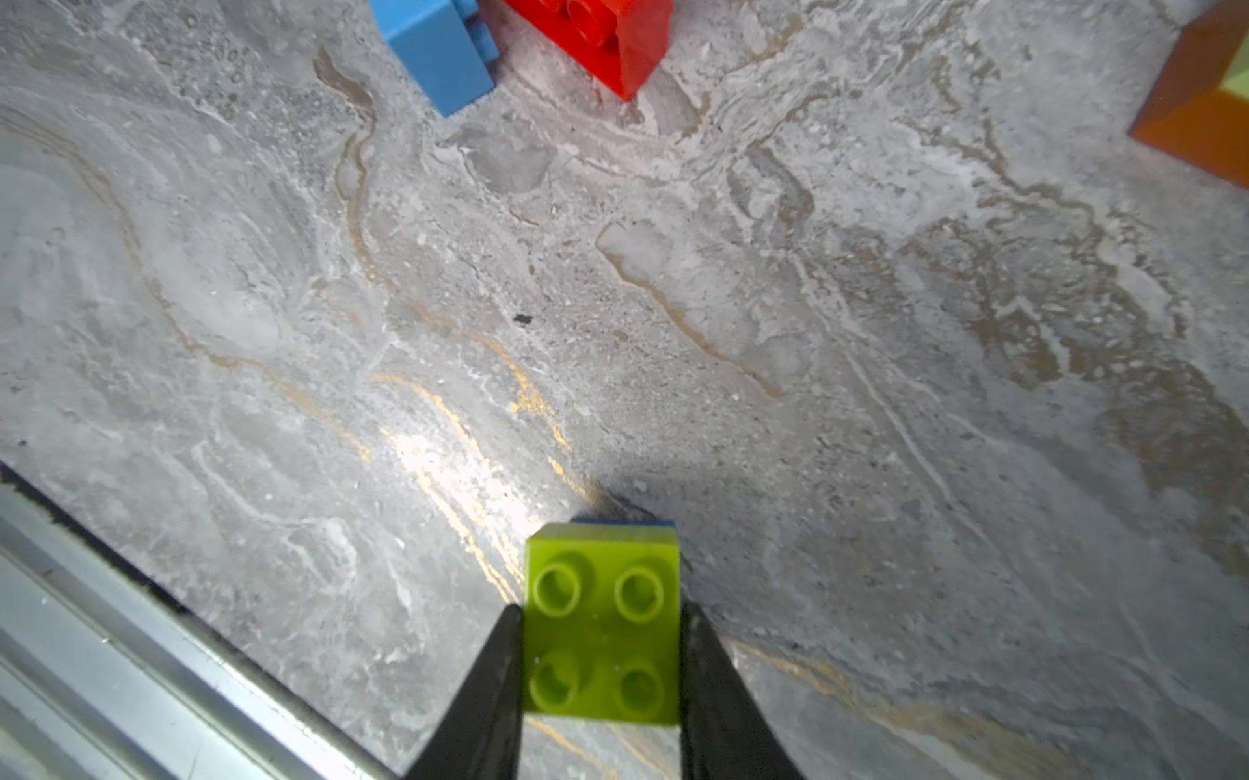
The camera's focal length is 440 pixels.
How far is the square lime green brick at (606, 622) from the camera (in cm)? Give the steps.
Actual size ≈ 3.1 cm
Endpoints: (523, 621), (679, 624)
Size in pixels = √((679 − 523)² + (624 − 621)²) = 156 px
Depth = focal length × actual size / size in pixels = 440 × 3.1 / 156 = 8.7 cm
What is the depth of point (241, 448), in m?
0.136
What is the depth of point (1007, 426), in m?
0.112
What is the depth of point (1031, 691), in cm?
11.1
